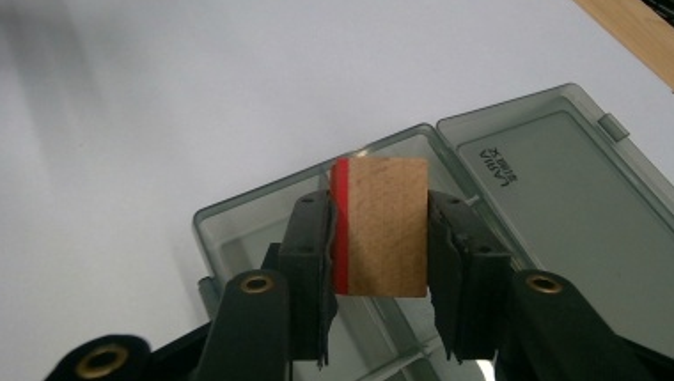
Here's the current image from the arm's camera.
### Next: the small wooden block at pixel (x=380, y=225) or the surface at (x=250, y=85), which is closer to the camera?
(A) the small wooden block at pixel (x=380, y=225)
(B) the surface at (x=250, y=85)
(A) the small wooden block at pixel (x=380, y=225)

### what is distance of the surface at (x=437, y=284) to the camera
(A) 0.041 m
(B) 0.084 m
(B) 0.084 m

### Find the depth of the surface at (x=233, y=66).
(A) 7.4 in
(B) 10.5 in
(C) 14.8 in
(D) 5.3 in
(B) 10.5 in

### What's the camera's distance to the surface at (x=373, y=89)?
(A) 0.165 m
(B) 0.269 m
(B) 0.269 m

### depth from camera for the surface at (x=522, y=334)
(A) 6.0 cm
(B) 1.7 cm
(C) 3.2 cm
(A) 6.0 cm

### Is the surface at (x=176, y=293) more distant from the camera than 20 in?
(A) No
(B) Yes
(A) No

